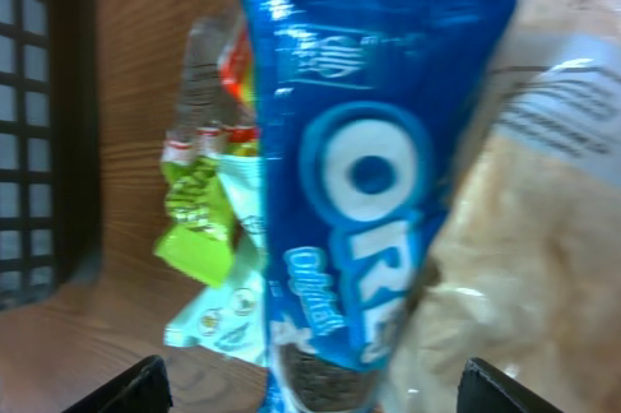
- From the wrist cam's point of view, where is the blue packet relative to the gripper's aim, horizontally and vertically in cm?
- 1 centimetre to the right and 7 centimetres up
